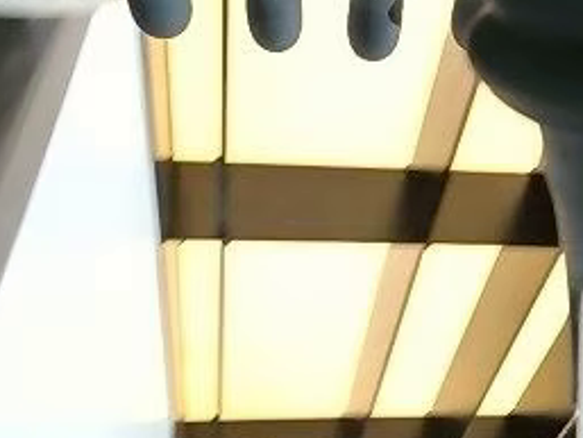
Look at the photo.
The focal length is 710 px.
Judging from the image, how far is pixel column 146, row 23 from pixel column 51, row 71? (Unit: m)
0.243 m
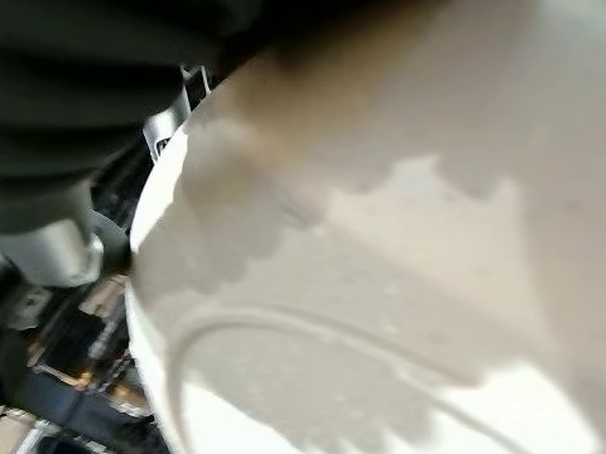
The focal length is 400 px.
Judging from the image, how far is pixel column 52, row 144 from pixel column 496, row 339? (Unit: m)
0.084 m
